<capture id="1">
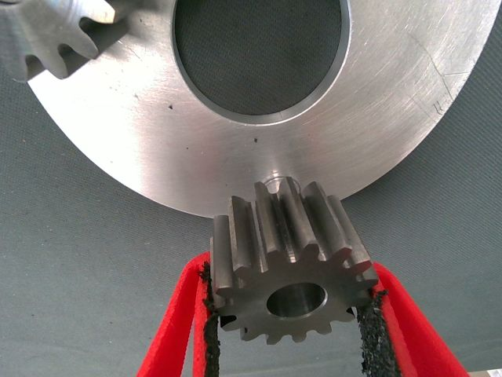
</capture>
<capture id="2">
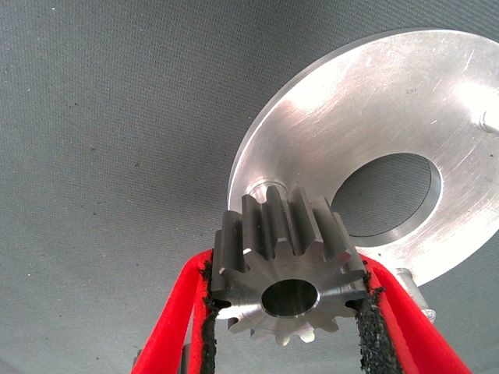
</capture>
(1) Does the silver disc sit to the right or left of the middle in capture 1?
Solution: left
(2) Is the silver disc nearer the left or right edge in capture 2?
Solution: right
